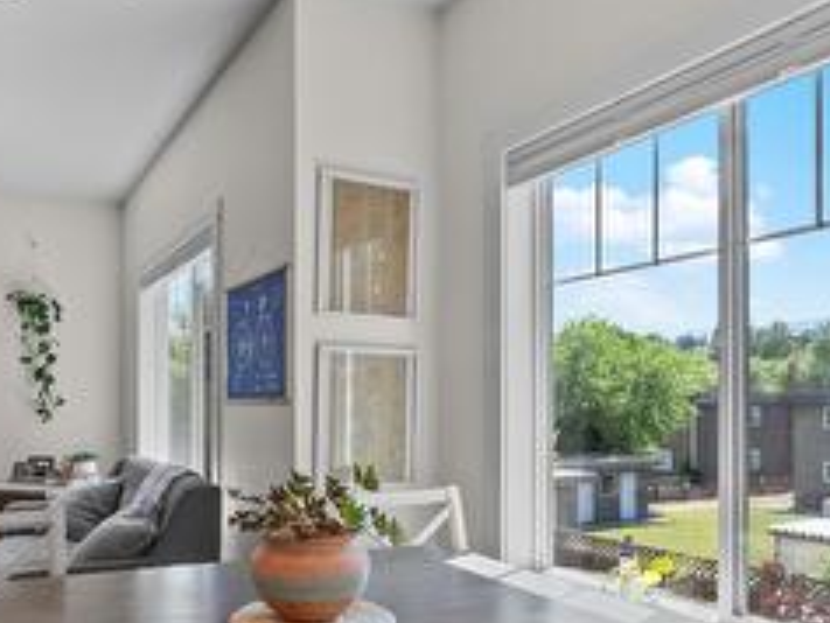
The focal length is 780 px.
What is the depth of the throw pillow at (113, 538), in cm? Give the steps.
Endpoints: (73, 544), (155, 536)
Real span ≈ 33.7 cm
Span in pixels = √((155 - 73)² + (544 - 536)²) = 82 px
Distance = focal length · real span / span in pixels = 780 · 33.7 / 82 = 320.6 cm
